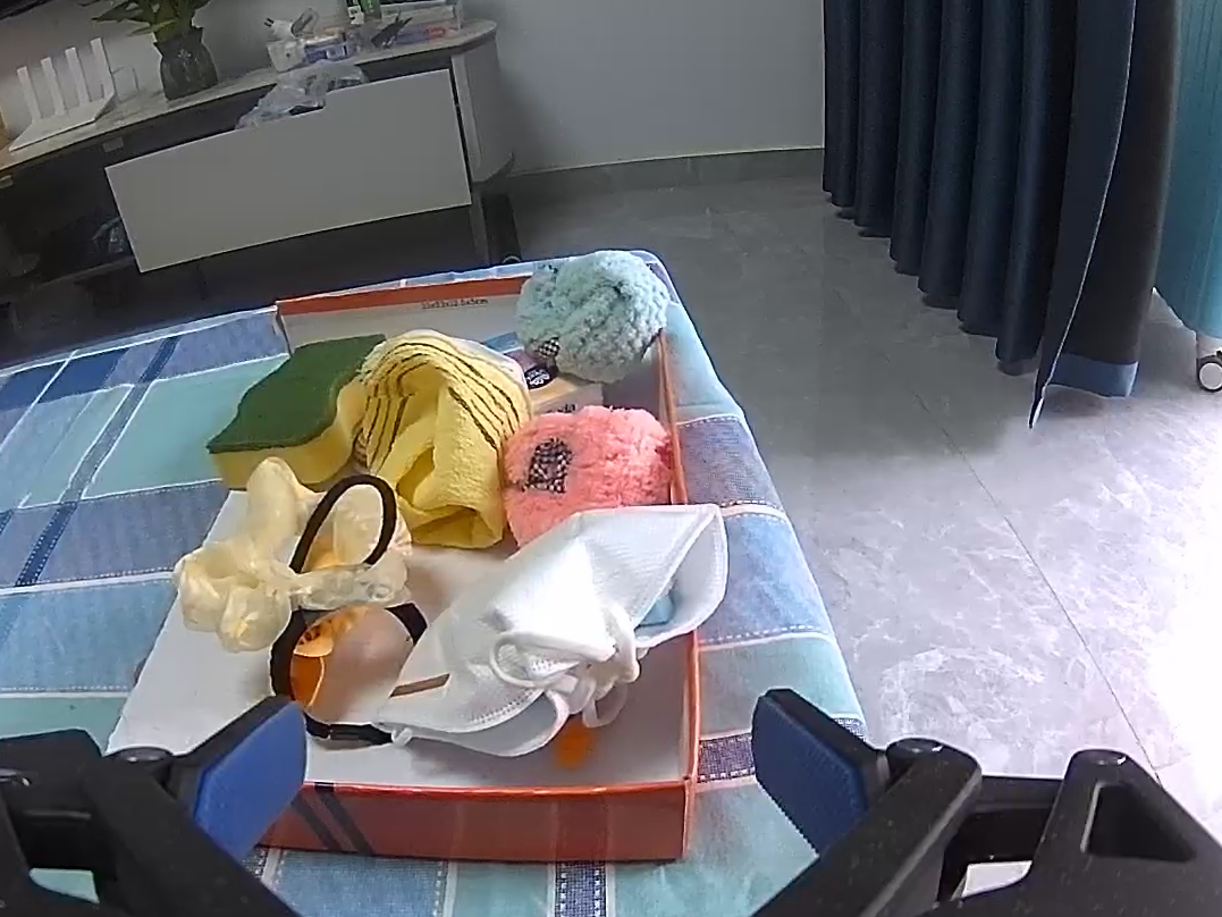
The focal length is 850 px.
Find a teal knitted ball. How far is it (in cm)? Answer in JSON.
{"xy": [597, 310], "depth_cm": 38.6}
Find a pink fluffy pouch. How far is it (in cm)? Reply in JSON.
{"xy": [591, 463], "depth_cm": 32.1}
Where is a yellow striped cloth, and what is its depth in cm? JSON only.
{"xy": [449, 418], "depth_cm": 33.7}
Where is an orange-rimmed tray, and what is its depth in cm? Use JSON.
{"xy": [489, 815], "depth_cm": 23.9}
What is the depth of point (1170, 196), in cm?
94.1
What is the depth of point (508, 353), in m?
0.441
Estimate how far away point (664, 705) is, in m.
0.268
